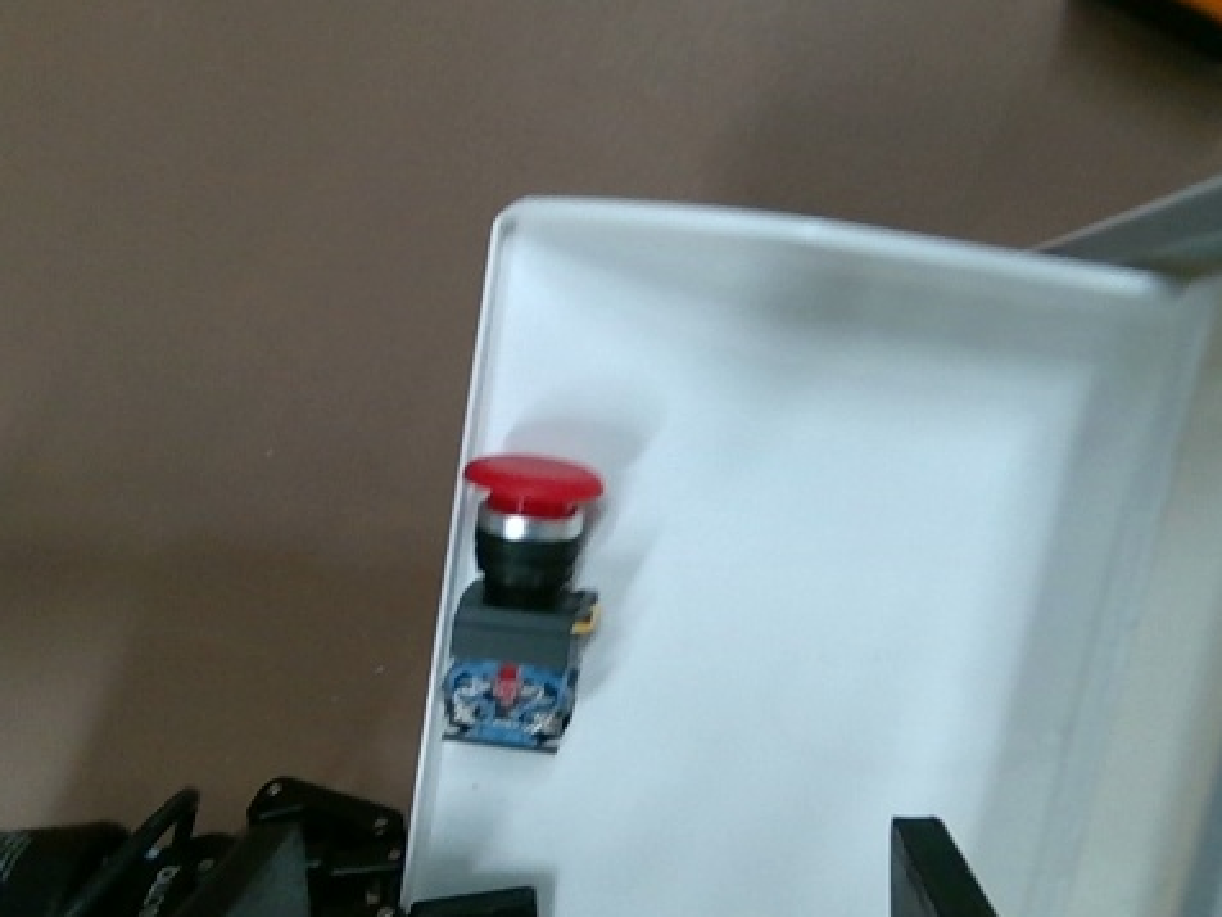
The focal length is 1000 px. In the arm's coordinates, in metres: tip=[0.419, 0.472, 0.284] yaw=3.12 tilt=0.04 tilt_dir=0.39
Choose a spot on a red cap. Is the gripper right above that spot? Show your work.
Red cap: pixel (540, 486)
Spot straight below the gripper: (639, 625)
Offset right in the picture: about -0.022 m
Offset up in the picture: about 0.046 m
Picture right, in the arm's axes = (cos(yaw), sin(yaw)) = (cos(3.12), sin(3.12)) = (-1.000, 0.022)
Picture up, in the arm's axes = (-sin(yaw), cos(yaw)) = (-0.022, -1.000)
Move = offset right * picture right + offset up * picture up = -0.022 * (-1.000, 0.022) + 0.046 * (-0.022, -1.000) = (0.021, -0.046) m
Target = tip + move = (0.419, 0.472) + (0.021, -0.046) = (0.440, 0.426) m
Length of the move = sqrt(0.021^2 + (-0.046)^2) = 0.051 m
Lined up (within 0.02 m)? 0.051 >= 0.02, so no
